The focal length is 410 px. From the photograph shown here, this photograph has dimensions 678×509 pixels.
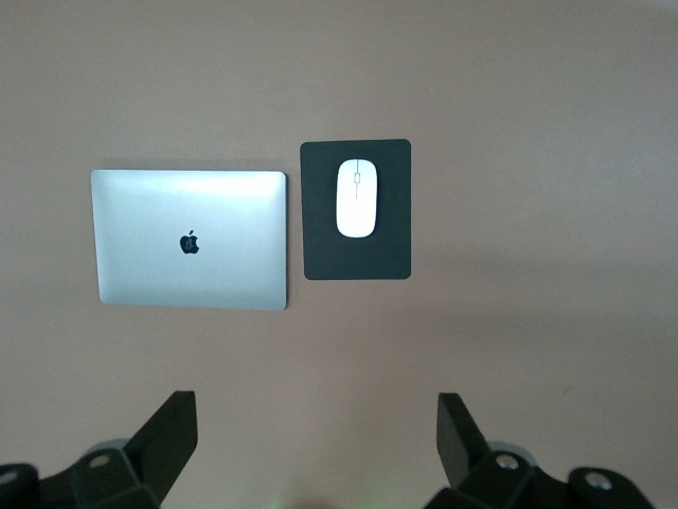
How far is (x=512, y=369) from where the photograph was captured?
0.644 meters

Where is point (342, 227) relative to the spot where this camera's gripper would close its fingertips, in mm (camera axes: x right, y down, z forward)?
(11, -109, 447)

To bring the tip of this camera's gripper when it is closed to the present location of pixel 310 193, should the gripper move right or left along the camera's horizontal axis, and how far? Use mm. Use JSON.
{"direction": "left", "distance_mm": 37}

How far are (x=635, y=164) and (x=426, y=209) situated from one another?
1.002 ft

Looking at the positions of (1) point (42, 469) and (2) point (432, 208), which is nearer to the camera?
(2) point (432, 208)

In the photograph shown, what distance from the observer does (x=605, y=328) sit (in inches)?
24.63

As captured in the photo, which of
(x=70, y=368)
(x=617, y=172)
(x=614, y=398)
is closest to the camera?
(x=617, y=172)

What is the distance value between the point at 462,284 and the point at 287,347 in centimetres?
29.1

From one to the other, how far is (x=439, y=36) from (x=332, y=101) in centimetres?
17.5

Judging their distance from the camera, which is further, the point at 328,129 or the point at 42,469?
the point at 42,469

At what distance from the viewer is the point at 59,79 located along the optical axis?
61.4cm

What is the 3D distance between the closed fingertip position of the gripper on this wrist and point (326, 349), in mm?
498

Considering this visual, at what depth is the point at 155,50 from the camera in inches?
23.63

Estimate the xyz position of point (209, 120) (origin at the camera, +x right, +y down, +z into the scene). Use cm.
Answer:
(-19.9, -20.7, 61.1)

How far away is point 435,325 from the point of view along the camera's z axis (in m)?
0.640

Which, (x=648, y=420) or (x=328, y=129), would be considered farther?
(x=648, y=420)

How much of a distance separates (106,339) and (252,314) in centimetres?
25.2

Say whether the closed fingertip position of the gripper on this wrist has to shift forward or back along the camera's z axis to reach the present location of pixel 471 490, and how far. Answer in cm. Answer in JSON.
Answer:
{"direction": "back", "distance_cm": 7.4}

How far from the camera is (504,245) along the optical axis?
2.019ft

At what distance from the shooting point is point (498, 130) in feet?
1.941

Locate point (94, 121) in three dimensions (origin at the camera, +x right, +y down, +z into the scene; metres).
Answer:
(-0.377, -0.210, 0.620)

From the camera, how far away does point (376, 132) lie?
60.1 centimetres

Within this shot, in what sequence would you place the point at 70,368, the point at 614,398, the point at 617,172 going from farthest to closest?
the point at 70,368
the point at 614,398
the point at 617,172

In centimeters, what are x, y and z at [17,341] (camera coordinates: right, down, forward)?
(-54.4, 13.9, 68.1)

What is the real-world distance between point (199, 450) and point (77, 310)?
309 mm

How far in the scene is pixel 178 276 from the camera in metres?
0.645

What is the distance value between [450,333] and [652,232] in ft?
1.082
